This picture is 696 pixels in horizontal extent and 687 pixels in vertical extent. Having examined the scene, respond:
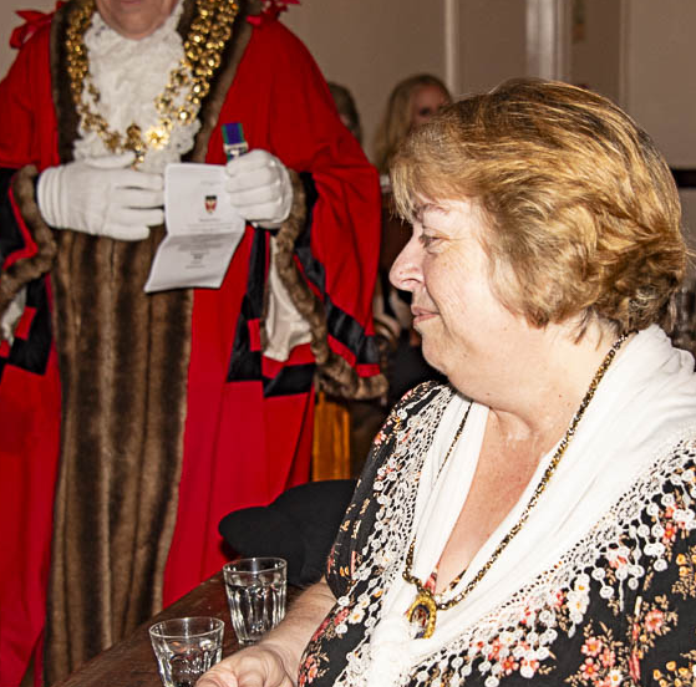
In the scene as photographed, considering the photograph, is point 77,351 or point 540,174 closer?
point 540,174

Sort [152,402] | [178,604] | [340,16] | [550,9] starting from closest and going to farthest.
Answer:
[178,604]
[152,402]
[340,16]
[550,9]

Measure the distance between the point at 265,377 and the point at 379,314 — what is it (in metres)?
1.45

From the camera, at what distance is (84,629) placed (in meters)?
2.79

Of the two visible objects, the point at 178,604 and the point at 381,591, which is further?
the point at 178,604

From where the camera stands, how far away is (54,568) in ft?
9.22

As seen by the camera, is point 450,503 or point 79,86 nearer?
point 450,503

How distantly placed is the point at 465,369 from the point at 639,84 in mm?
8175

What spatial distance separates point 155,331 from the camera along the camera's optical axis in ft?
9.16

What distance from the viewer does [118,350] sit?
2794 millimetres

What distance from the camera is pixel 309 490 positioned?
2022 millimetres

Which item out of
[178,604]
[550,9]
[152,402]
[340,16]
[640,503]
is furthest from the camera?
[550,9]

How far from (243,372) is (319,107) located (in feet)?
1.93

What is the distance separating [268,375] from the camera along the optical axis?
2.84 metres

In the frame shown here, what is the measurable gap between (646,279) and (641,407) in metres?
0.14

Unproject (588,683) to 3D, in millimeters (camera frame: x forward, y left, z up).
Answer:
(1268, -223, -316)

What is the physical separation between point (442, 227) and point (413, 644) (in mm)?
431

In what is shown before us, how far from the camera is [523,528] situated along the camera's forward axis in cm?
138

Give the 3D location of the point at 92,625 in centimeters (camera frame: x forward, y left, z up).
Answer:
(279, 51, -57)

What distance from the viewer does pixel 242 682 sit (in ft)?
4.94

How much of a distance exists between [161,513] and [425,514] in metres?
1.32

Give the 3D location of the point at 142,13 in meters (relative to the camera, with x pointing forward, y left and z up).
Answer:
(2.80, 0.41, 0.66)

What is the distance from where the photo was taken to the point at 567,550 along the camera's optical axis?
133 centimetres
